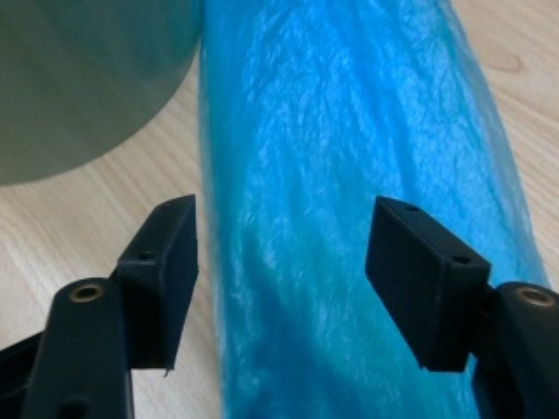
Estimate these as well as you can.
Query: How far from the bag at (348,175) is point (540,100)? Answer in cm. A rough figure will do.
Result: 9 cm.
Query: Point (133,61) is less than 20 cm from camera, true?
Result: Yes.
Query: point (526,273) vs point (441,75), which is further away
Result: Point (441,75).
Query: how far away is point (252,213) from point (133,61)
Answer in cm. A rough figure will do.
Result: 7 cm.
